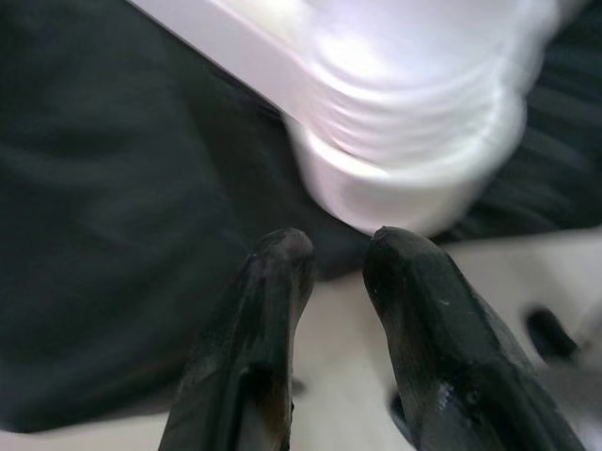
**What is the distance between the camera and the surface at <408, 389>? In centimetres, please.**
It's roughly 7.2 cm from the lens.

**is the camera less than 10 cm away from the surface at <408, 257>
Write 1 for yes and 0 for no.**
1

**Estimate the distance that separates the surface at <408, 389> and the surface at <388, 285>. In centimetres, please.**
Roughly 2.1 cm in a straight line.

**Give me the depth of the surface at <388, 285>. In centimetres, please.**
8.1 cm.

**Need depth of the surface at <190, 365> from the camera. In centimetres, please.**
Estimated at 6.4 cm.

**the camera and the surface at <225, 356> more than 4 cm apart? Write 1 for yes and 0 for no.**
1

